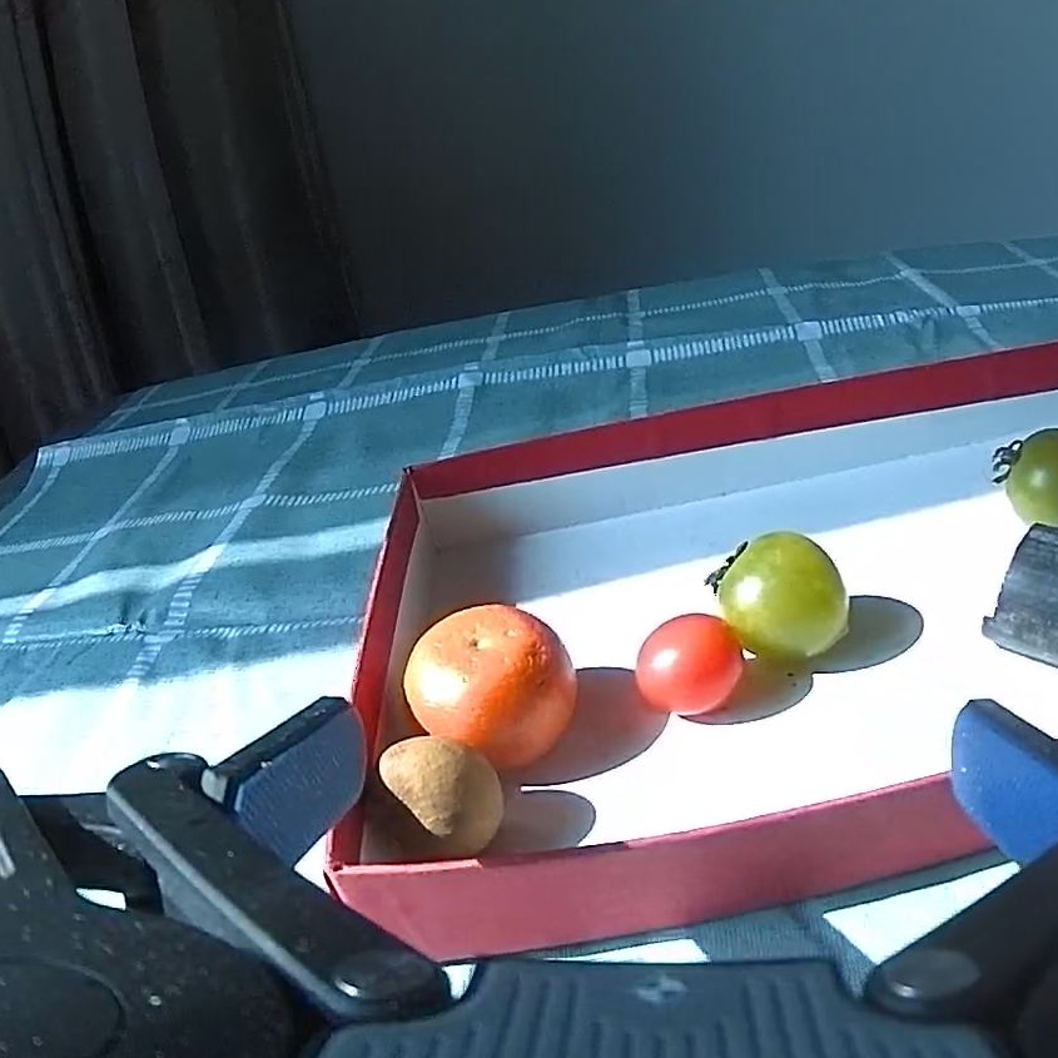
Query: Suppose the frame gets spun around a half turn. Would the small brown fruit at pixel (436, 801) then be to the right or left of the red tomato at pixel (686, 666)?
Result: right
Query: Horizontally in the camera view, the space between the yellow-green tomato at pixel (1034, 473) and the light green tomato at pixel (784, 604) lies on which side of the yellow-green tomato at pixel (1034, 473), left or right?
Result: left
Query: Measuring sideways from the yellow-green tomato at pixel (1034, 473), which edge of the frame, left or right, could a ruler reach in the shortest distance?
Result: right
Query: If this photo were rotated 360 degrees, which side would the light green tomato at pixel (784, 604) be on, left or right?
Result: right
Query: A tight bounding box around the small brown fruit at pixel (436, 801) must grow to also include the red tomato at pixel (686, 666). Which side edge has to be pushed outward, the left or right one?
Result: right
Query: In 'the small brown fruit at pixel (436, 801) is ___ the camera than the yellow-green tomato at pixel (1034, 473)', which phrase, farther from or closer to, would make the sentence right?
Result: closer to
